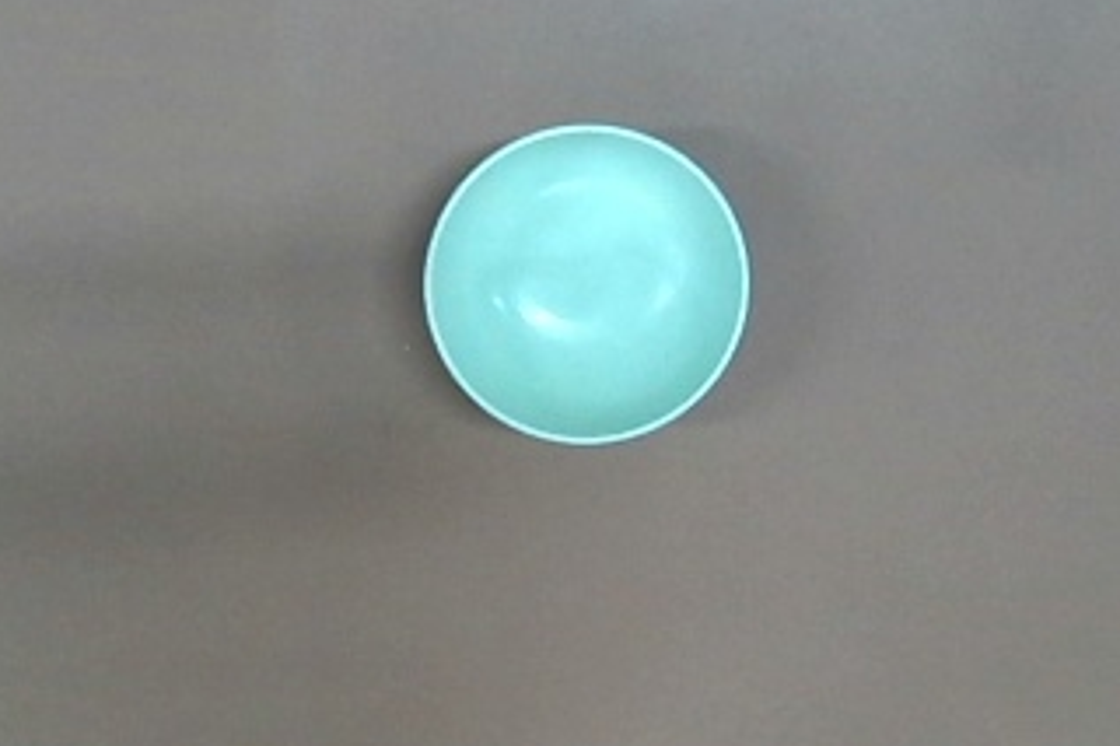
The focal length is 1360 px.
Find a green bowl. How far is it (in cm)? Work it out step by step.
Position in the image: (586, 257)
Endpoints: (425, 285), (747, 285)
Span in pixels = 747 - 425 = 322 px
Actual span ≈ 13.9 cm
Depth = focal length · actual span / span in pixels = 1360 · 13.9 / 322 = 58.7 cm
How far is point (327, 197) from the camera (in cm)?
60.6
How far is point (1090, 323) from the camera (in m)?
0.614
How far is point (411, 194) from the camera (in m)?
0.606
